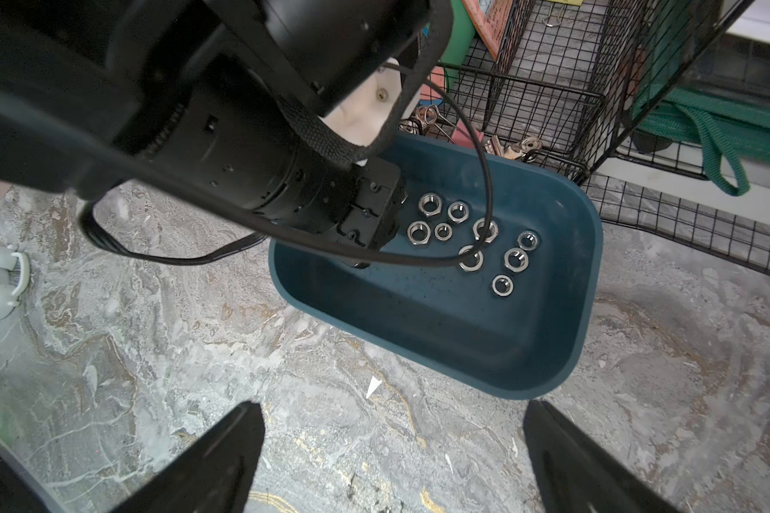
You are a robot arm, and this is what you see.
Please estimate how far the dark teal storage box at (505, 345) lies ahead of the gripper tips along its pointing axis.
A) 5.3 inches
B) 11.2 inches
A
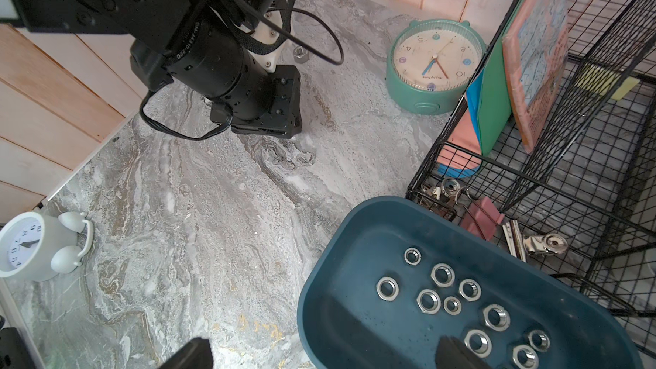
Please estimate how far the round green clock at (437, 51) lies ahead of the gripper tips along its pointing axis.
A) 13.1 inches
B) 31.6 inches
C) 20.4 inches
A
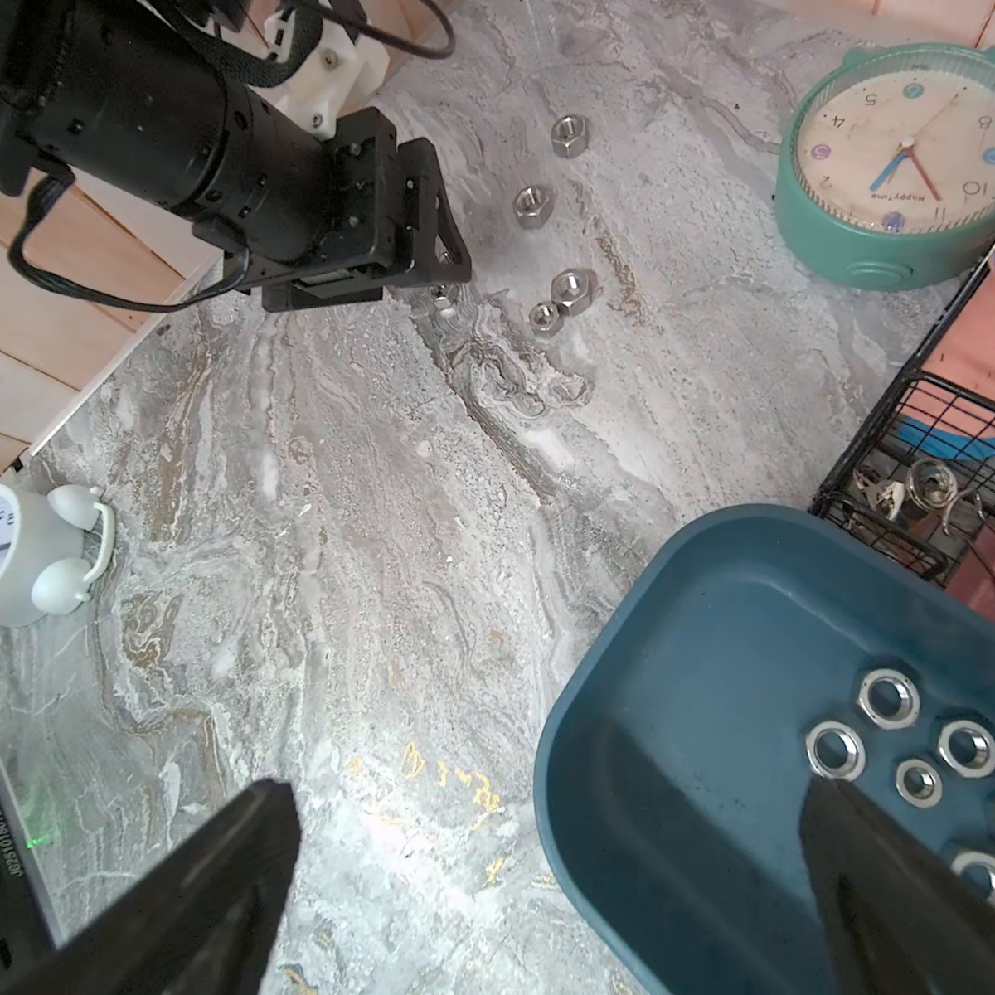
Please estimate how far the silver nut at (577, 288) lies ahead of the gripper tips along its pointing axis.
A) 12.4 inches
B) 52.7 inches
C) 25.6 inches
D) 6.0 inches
A
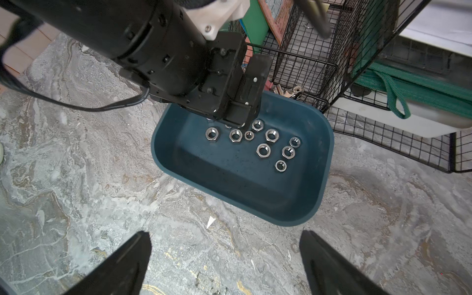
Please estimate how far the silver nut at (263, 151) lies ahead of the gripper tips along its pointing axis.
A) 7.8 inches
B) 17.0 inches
A
